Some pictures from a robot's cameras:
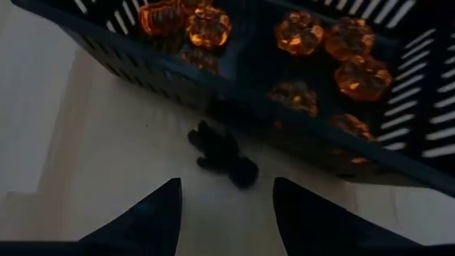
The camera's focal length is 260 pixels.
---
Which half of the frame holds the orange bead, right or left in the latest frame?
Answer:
right
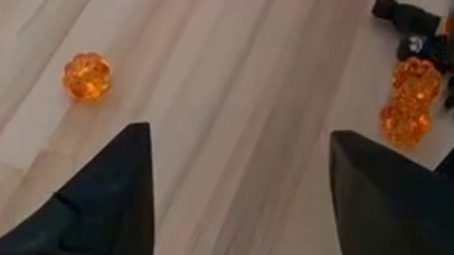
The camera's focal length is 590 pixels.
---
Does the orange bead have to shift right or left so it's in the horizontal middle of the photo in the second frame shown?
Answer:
right
